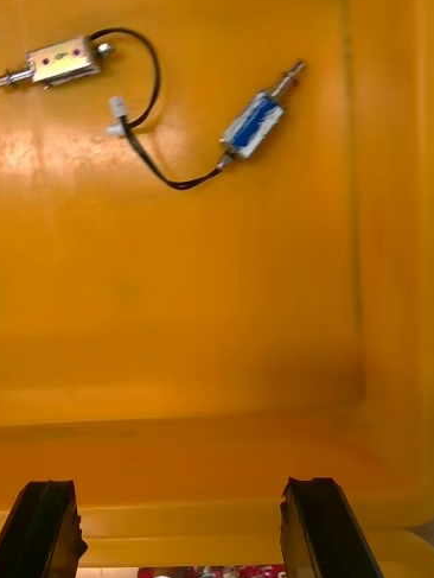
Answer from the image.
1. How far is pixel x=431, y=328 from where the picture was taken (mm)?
Its depth is about 173 mm.
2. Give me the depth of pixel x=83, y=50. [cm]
I'd say 20.1 cm.
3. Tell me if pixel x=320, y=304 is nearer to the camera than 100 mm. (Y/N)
N
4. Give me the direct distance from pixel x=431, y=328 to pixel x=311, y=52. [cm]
My estimate is 13.4 cm.
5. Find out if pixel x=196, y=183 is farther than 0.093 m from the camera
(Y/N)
Y
